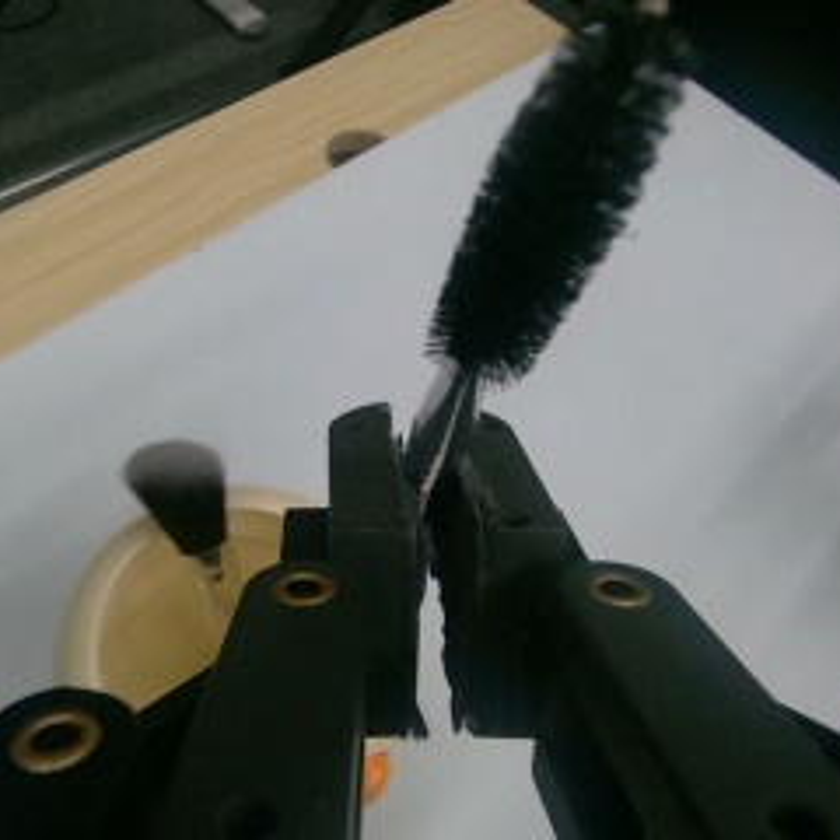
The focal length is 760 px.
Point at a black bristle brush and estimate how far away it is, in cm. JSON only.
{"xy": [575, 155], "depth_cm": 7.0}
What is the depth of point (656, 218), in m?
0.476
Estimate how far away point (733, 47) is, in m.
0.641
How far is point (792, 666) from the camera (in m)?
0.343
